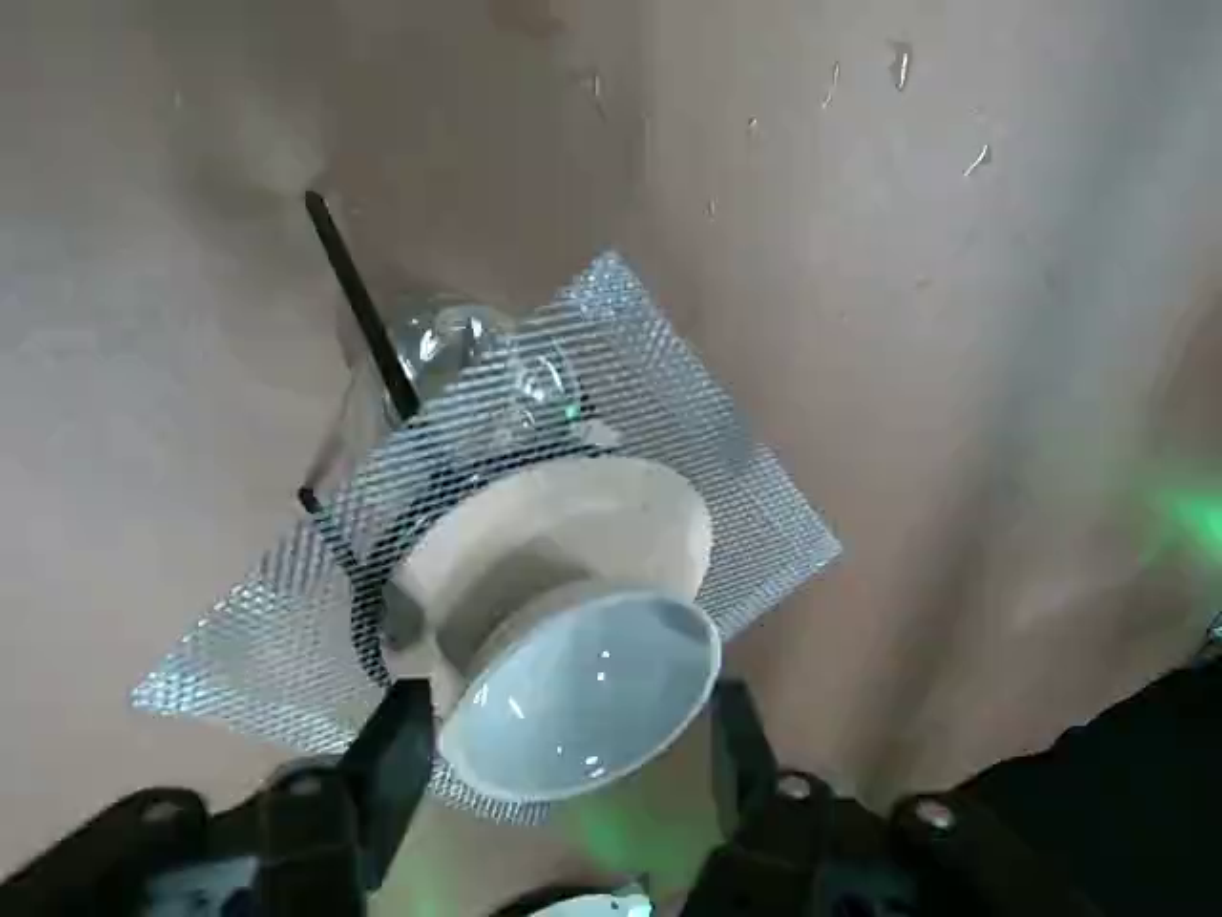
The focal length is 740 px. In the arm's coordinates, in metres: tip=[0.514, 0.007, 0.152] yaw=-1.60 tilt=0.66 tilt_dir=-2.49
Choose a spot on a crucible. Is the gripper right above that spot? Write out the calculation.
Crucible: pixel (573, 660)
Going straight down, the gripper lands at: (575, 709)
Offset right in the picture ≈ 0.001 m
Offset up in the picture ≈ 0.015 m
Picture right, in the arm's axes = (cos(yaw), sin(yaw)) = (cos(-1.60), sin(-1.60)) = (-0.029, -1.000)
Picture up, in the arm's axes = (-sin(yaw), cos(yaw)) = (1.000, -0.029)
Move = offset right × picture right + offset up × picture up = 0.001 × (-0.029, -1.000) + 0.015 × (1.000, -0.029) = (0.015, -0.001) m
New position = tip + move = (0.514, 0.007) + (0.015, -0.001) = (0.529, 0.006) m
Distance to move = √(0.015² + (-0.001)²) = 0.015 m
Lined up (within 0.02 m)? 0.015 < 0.02, so yes
